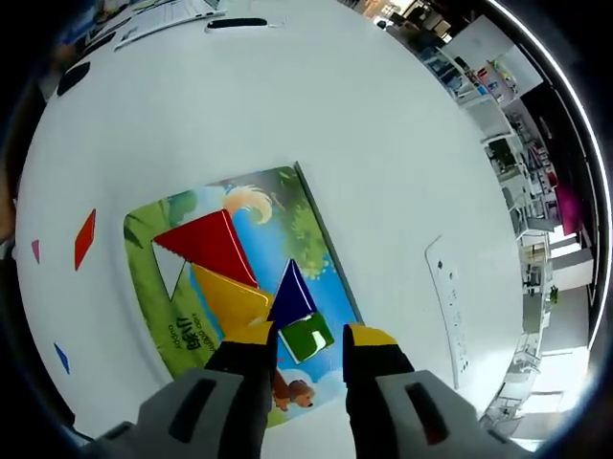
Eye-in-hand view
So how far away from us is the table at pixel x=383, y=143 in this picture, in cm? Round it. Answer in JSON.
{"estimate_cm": 25}
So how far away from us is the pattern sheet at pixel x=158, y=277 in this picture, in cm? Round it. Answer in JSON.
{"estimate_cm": 11}
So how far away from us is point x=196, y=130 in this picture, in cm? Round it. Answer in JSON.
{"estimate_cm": 16}
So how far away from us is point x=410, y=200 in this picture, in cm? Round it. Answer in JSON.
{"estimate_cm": 24}
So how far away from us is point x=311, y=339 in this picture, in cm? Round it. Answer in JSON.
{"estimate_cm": 13}
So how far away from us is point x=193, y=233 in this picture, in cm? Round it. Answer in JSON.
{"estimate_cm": 13}
